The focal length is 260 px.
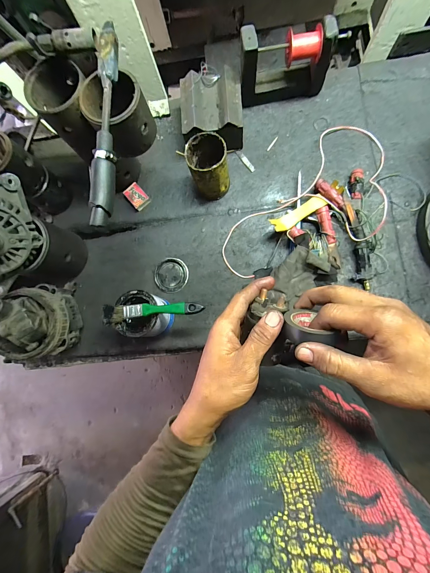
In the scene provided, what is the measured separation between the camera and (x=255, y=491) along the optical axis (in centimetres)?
22.0

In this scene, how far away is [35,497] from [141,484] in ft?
5.13

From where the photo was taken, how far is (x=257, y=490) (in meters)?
0.22

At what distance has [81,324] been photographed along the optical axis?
0.57 m

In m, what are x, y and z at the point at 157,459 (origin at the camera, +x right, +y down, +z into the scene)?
(-0.061, 0.182, 0.275)

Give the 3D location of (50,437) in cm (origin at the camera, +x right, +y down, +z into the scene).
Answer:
(-90.6, 83.1, 144.1)

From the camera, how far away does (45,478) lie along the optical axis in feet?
4.49

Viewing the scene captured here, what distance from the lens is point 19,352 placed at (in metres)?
0.50

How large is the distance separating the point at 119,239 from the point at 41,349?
26.9 cm

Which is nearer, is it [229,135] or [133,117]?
[133,117]

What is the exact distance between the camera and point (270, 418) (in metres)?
0.33

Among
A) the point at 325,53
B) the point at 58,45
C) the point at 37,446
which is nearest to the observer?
the point at 58,45

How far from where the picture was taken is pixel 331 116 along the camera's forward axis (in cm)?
56.8

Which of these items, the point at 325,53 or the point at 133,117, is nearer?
the point at 133,117

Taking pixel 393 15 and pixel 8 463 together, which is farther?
pixel 8 463

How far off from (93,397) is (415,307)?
4.954ft

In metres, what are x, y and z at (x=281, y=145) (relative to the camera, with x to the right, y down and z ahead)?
(0.144, -0.308, 0.571)

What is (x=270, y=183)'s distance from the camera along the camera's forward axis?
565 millimetres

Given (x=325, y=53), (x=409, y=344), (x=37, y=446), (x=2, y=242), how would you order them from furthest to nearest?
(x=37, y=446) → (x=325, y=53) → (x=2, y=242) → (x=409, y=344)

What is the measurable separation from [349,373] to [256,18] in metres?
2.28

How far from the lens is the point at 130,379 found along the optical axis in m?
1.41

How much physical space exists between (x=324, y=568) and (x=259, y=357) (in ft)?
0.47

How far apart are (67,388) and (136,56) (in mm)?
1488
